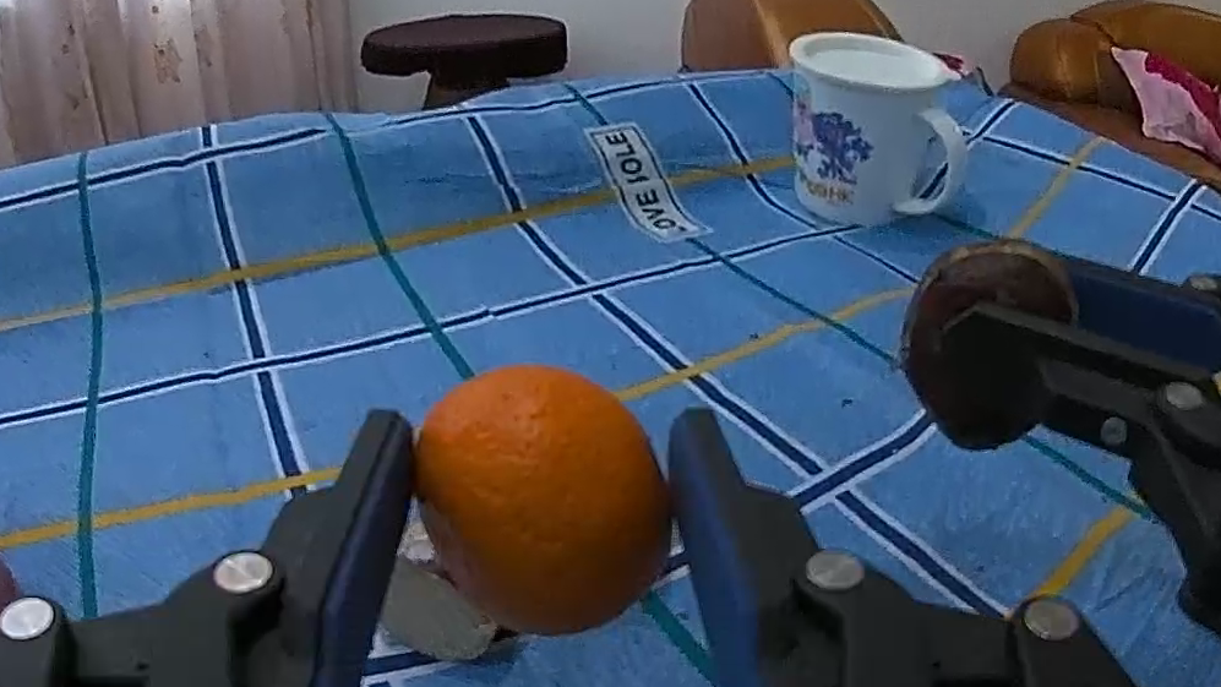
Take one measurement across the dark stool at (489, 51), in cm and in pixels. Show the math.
Physical size ≈ 56.6 cm
Edge pixels: (372, 75), (567, 36)
Size in pixels = √((567 − 372)² + (75 − 36)²) = 199 px
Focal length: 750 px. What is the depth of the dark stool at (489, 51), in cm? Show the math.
Depth = focal length × physical size / size in pixels = 750 × 56.6 / 199 = 213.3 cm
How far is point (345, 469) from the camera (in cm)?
9.9
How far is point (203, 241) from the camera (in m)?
0.36
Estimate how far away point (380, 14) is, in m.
2.50
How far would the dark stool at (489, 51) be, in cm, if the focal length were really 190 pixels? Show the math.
Depth = focal length × physical size / size in pixels = 190 × 56.6 / 199 = 54.0 cm
